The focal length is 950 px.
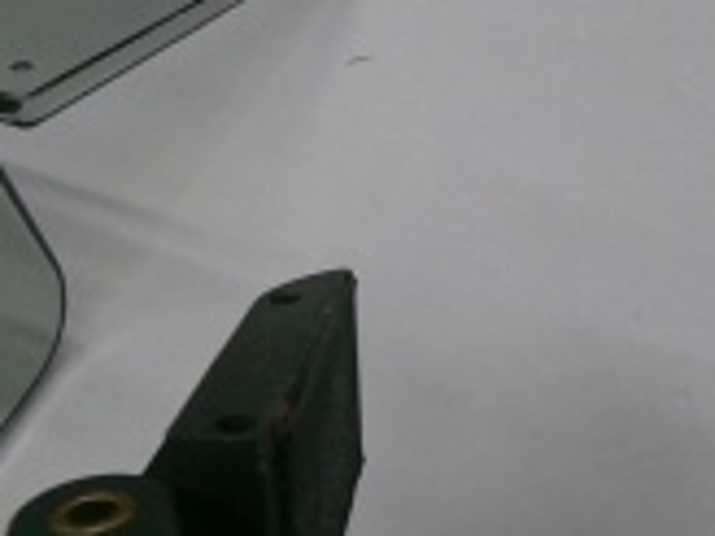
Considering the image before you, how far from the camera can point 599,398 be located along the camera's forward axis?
14.9 centimetres

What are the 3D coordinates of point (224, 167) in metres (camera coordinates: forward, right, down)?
(0.187, -0.024, -0.019)

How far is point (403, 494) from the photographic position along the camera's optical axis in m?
0.144

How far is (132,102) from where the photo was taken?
0.656ft

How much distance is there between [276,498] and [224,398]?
1.0 centimetres

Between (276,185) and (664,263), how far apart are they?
0.241ft

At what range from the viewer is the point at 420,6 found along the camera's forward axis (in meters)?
0.208

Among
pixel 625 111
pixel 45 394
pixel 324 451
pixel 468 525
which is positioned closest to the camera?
pixel 324 451

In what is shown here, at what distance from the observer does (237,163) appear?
188mm

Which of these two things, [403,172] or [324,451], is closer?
[324,451]

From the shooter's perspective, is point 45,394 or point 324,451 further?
point 45,394

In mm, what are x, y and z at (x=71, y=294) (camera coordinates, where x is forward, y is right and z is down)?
(174, -49, 5)

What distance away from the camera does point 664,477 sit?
0.140 meters

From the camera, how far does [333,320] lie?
94mm

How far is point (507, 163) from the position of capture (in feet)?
0.590

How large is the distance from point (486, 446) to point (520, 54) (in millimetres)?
89

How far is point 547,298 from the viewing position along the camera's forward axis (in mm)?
161

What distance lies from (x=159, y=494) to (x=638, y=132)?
0.137 m

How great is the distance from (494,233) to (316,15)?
0.070m

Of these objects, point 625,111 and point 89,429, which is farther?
point 625,111

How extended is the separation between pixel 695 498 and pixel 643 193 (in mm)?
60

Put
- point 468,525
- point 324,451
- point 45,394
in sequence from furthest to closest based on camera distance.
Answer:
1. point 45,394
2. point 468,525
3. point 324,451

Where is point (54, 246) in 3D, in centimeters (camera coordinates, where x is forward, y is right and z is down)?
(18.1, -5.4, -0.4)
